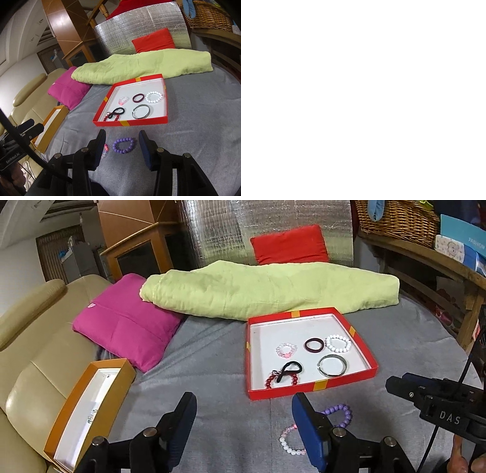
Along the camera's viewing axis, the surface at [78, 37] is 83.4cm out.
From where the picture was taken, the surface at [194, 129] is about 17.8cm away.
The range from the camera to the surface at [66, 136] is 37.6cm.
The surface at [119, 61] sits 62.3cm from the camera.
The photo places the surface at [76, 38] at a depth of 83.6cm.
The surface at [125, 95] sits 43.2cm from the camera.
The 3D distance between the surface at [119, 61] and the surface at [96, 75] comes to 18.9cm.
